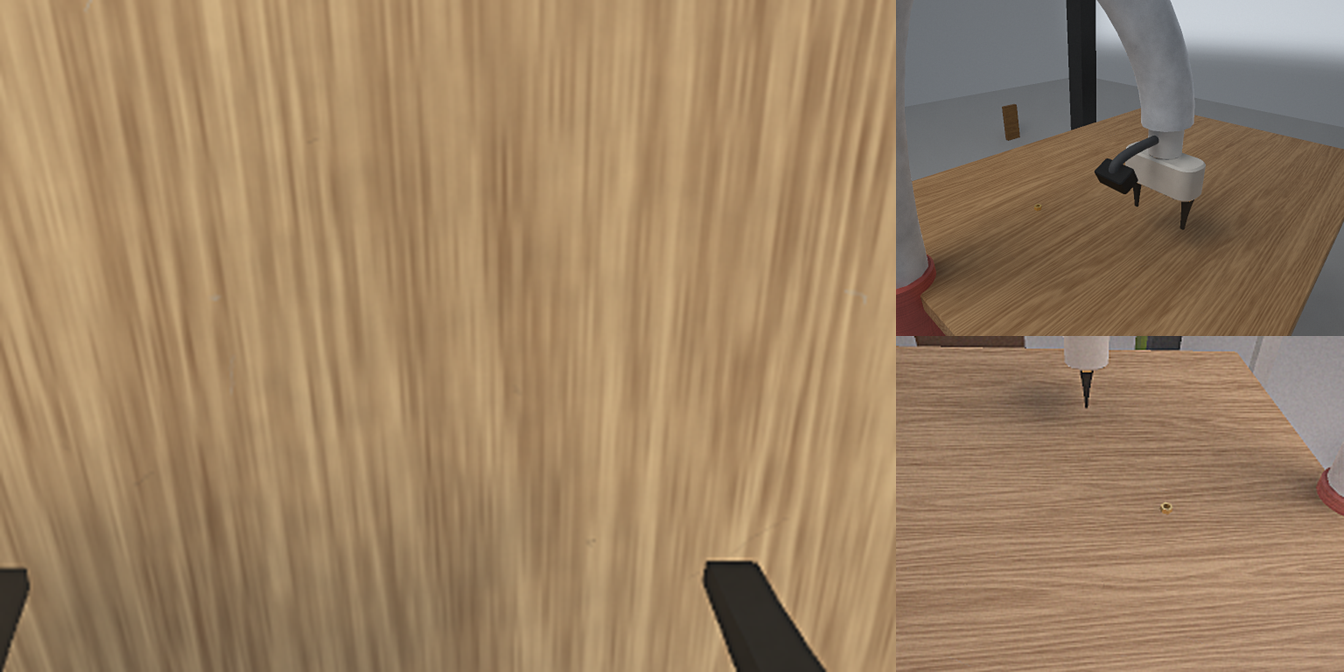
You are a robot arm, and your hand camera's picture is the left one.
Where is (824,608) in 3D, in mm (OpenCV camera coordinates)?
(70, 51, 202)

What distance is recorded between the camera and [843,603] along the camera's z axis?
20.2 centimetres

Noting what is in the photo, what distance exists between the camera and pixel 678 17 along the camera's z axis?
0.461 feet

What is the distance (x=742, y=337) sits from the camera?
0.169m

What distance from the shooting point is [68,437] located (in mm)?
168

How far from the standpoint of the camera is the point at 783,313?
6.57 inches

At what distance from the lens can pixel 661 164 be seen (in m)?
0.152

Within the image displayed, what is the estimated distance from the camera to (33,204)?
0.145 meters

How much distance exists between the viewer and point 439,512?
0.600ft

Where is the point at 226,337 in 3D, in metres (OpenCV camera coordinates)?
(-0.036, 0.000, 0.160)

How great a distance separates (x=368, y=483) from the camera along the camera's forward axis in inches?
7.02
